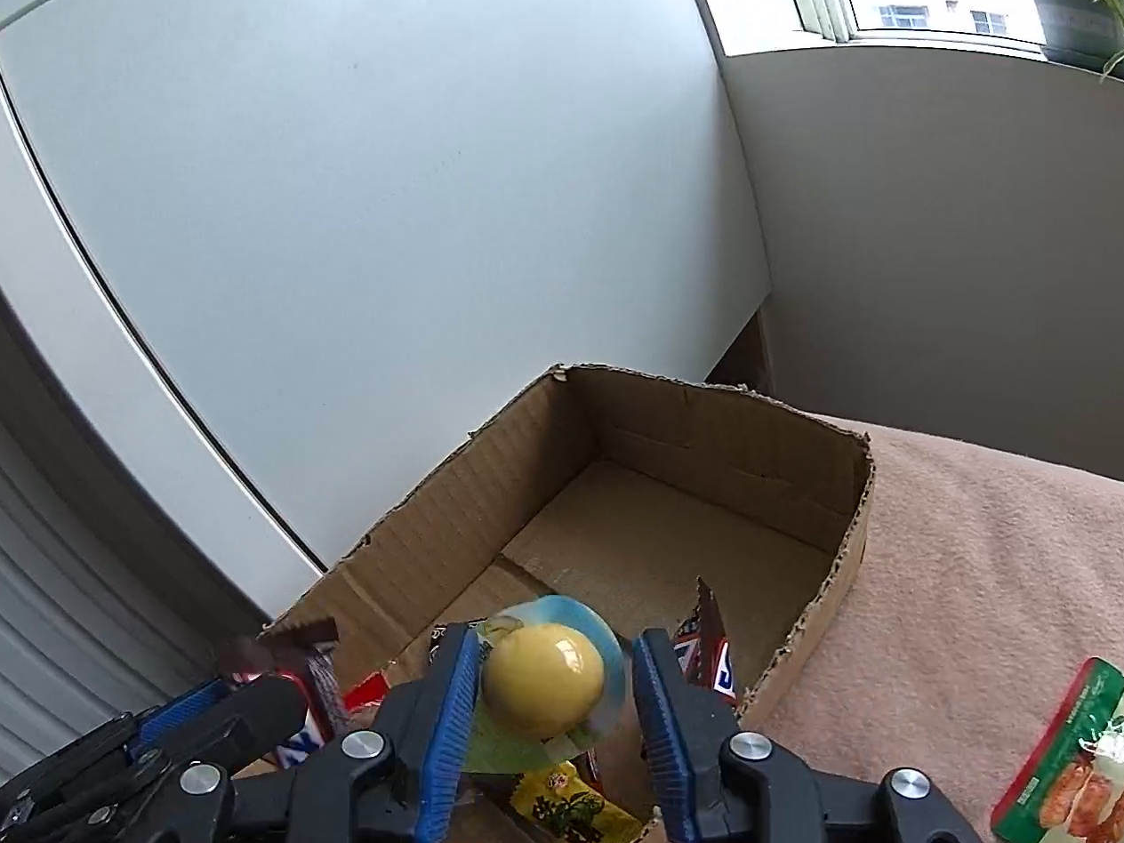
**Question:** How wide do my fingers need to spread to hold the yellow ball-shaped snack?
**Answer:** about 2.6 centimetres

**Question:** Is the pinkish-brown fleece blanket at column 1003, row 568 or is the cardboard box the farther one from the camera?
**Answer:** the cardboard box

